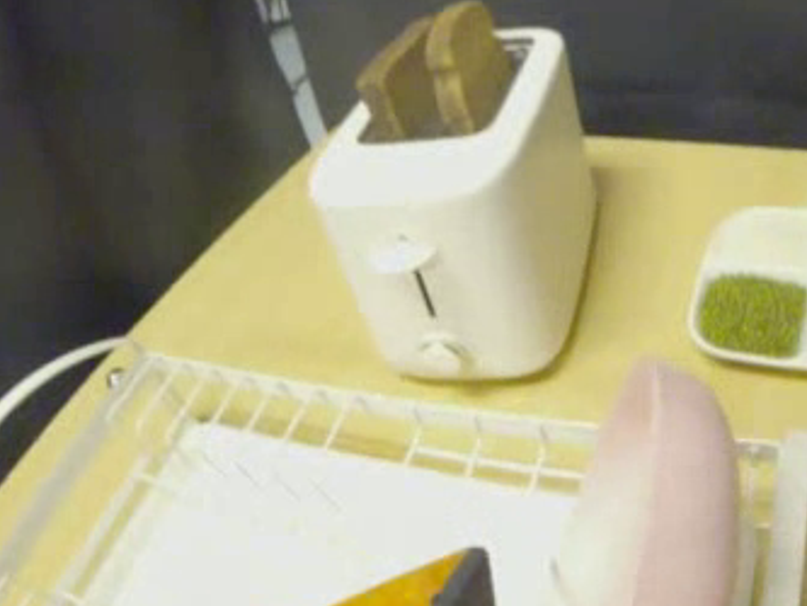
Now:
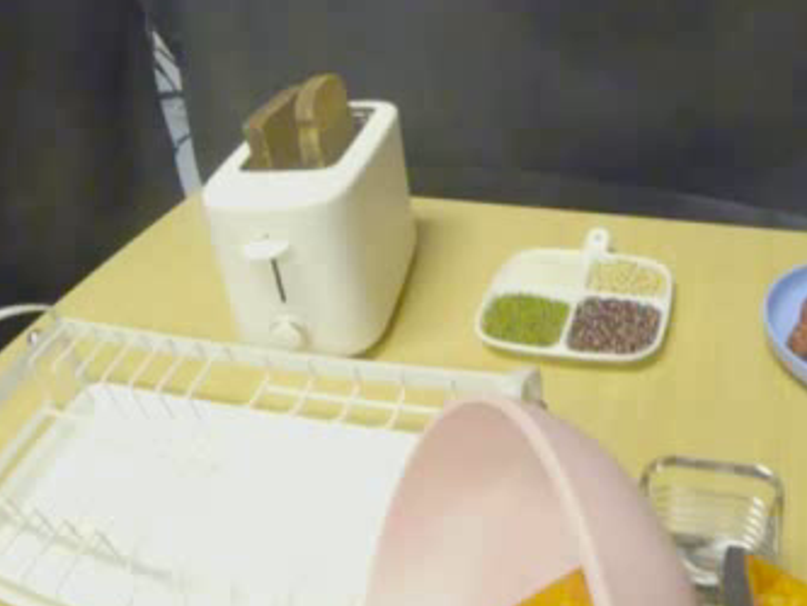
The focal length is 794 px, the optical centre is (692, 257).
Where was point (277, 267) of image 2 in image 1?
[420, 279]
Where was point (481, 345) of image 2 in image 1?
[698, 354]
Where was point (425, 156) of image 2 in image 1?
[598, 82]
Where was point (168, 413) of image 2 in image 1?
[292, 467]
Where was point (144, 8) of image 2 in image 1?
out of view
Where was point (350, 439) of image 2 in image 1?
[532, 510]
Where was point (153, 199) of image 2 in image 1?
[265, 162]
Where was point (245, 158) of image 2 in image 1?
[365, 126]
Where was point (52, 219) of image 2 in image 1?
[146, 190]
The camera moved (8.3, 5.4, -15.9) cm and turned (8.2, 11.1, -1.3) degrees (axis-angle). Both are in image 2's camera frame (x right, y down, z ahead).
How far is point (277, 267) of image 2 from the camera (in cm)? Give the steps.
In image 1: (420, 279)
Lens distortion: too large to triangulate
Depth ~ 52.6 cm
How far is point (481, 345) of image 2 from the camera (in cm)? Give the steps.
In image 1: (698, 354)
Lens distortion: too large to triangulate
Depth ~ 63.1 cm
